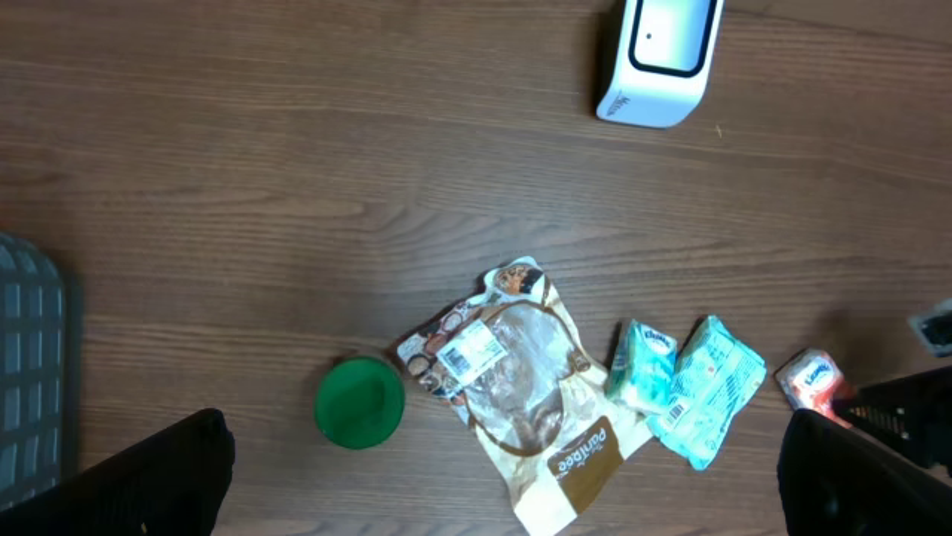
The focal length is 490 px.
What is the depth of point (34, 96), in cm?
42.0
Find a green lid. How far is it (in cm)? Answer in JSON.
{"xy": [359, 401], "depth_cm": 35.6}
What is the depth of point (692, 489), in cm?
46.9
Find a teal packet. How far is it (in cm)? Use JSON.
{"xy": [643, 365], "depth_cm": 43.0}
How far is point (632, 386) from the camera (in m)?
0.42
